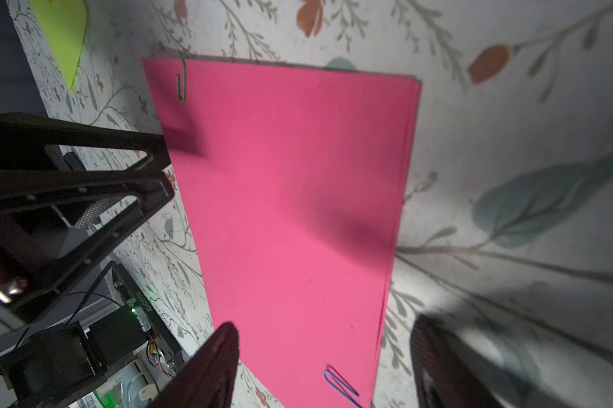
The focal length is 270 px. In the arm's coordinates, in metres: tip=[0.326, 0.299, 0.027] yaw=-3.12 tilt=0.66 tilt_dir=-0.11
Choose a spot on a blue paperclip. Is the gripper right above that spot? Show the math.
Blue paperclip: pixel (344, 389)
Going straight down, the gripper lands at: (359, 303)
Gap right in the image ≈ -0.007 m
Gap up in the image ≈ -0.058 m
Image right, in the arm's axes = (cos(yaw), sin(yaw)) = (cos(-3.12), sin(-3.12)) = (-1.000, -0.022)
Image up, in the arm's axes = (-sin(yaw), cos(yaw)) = (0.022, -1.000)
Move = gap right * image right + gap up * image up = -0.007 * (-1.000, -0.022) + (-0.058) * (0.022, -1.000) = (0.006, 0.058) m
New position = tip + move = (0.326, 0.299) + (0.006, 0.058) = (0.332, 0.357) m
Distance to move = sqrt(0.006^2 + 0.058^2) = 0.058 m
Lined up (within 0.02 m)? 0.058 >= 0.02, so no
